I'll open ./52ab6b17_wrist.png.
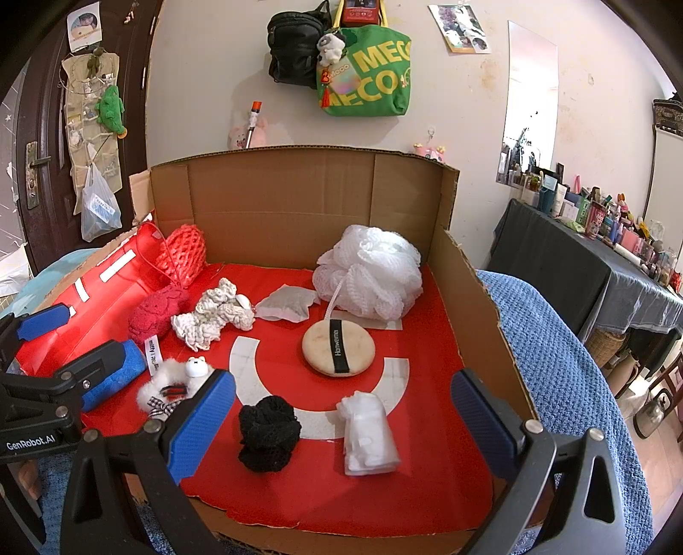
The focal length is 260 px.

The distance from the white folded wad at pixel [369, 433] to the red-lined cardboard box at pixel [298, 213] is 215 mm.
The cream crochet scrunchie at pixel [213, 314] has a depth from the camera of 190 mm.
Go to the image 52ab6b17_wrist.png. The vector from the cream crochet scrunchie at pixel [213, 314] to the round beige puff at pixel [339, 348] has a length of 103 mm.
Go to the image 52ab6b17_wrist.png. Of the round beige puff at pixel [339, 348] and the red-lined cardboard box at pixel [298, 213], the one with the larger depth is the red-lined cardboard box.
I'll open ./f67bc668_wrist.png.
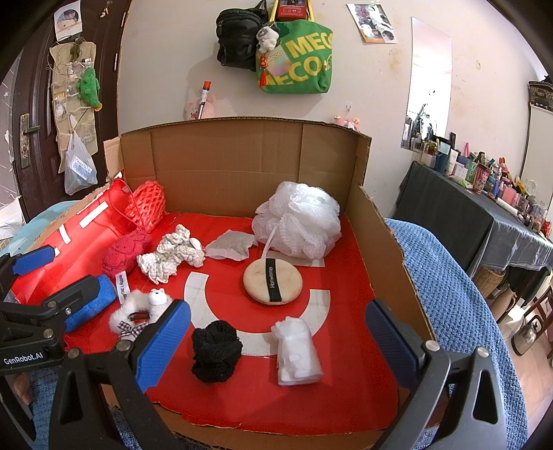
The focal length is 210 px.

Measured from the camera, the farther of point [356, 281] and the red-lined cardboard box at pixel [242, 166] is the red-lined cardboard box at pixel [242, 166].
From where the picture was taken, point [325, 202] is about 214 mm away.
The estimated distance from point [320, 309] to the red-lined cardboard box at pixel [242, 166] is 189 mm.
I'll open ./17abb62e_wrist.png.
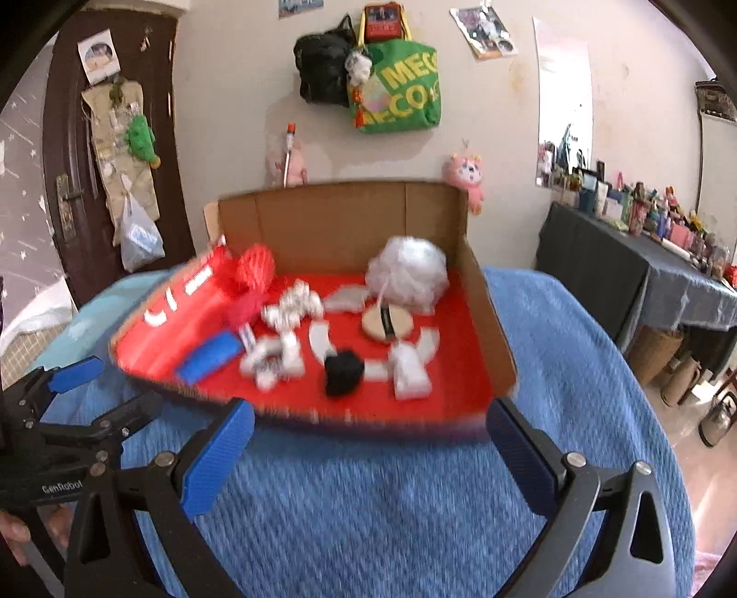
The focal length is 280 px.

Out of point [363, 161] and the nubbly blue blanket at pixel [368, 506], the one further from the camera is point [363, 161].
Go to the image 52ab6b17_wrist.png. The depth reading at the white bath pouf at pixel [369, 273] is 205 mm.
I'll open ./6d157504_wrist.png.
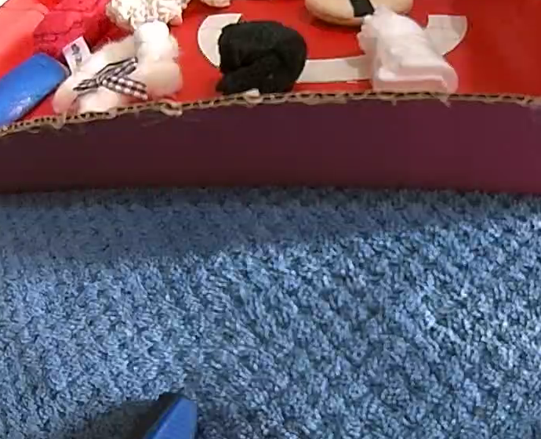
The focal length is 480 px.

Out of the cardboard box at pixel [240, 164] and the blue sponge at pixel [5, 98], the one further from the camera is the blue sponge.
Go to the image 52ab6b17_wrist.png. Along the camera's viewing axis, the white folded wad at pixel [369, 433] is 123 mm out.
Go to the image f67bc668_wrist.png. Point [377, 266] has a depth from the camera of 155 mm.
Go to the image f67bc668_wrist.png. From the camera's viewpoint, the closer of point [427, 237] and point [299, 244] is point [299, 244].
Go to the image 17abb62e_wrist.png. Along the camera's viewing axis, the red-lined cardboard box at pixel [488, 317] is 207 mm out.
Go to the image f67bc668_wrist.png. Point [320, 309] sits 174 mm from the camera.
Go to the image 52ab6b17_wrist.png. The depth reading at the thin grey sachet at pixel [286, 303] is 220 mm.
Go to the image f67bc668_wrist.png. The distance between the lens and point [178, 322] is 90 mm.
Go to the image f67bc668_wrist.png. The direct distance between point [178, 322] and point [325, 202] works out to 177 mm.
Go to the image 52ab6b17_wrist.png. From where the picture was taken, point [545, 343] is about 210 mm away.
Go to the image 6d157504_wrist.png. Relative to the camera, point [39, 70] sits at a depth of 221 mm.
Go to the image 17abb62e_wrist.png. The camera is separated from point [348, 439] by 191 mm.
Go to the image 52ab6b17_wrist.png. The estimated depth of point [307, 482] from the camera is 112 mm.
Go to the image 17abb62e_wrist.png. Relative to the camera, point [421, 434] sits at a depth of 173 mm.
